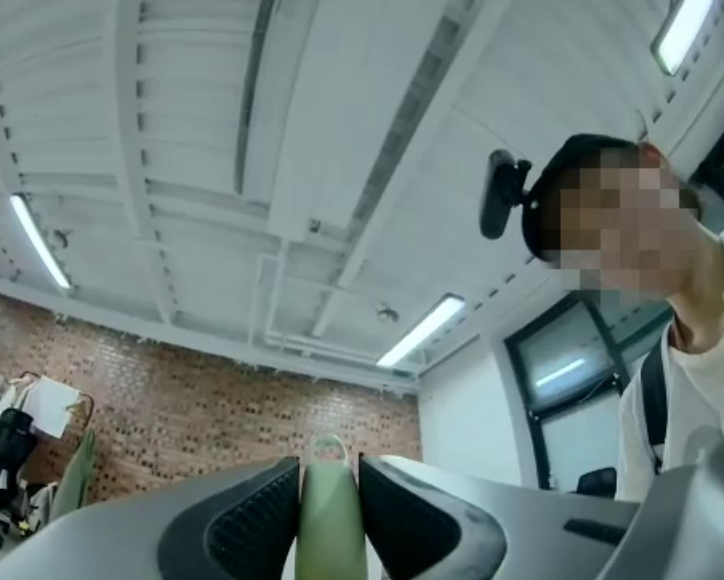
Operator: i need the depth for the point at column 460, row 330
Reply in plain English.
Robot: The distance from the camera to the point at column 460, row 330 is 2.82 m.
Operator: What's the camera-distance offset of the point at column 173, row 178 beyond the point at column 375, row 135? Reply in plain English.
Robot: The camera's distance to the point at column 173, row 178 is greater than its distance to the point at column 375, row 135 by 0.30 m.
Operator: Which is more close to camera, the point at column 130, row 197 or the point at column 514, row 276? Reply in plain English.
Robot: Of the point at column 130, row 197 and the point at column 514, row 276, the shallower in depth is the point at column 130, row 197.
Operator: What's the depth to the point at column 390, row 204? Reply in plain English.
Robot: Relative to the camera, the point at column 390, row 204 sits at a depth of 1.59 m.
